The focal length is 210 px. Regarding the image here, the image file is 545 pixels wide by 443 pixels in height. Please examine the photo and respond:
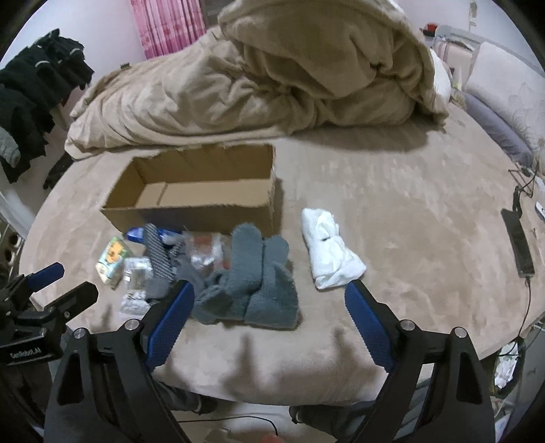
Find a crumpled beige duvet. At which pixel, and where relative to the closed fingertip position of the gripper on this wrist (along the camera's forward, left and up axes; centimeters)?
(273, 78), offset (21.0, -0.5, 31.8)

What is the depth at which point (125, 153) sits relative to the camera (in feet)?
1.537

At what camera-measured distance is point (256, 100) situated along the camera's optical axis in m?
0.376

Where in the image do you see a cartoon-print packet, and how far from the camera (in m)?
[112,259], 0.233 m

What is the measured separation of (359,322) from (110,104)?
2.432ft

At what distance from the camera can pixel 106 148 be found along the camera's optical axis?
0.512 meters

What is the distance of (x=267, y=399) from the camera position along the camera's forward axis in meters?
0.163

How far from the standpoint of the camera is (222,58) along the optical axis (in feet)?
1.046

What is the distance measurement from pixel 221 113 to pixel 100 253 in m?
0.349

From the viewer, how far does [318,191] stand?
30.6 cm

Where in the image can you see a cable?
(518,242)

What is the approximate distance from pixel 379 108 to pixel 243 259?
44.7cm

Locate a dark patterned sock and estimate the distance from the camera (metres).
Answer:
(157, 256), 0.207 metres

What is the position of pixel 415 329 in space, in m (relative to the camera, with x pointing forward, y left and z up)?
(0.063, -0.060, -0.043)

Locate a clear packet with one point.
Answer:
[204, 252]

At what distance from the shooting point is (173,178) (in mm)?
334

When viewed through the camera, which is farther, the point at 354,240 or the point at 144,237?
the point at 354,240

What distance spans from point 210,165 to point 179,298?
260 mm

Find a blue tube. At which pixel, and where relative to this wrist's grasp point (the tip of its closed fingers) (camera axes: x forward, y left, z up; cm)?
[136, 234], offset (9.4, 16.6, 2.3)

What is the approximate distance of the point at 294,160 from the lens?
35.7 centimetres

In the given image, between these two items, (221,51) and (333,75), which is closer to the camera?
(333,75)

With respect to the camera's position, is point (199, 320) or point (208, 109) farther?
point (208, 109)

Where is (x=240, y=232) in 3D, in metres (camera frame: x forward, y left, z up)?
(0.192, 0.027, -0.008)
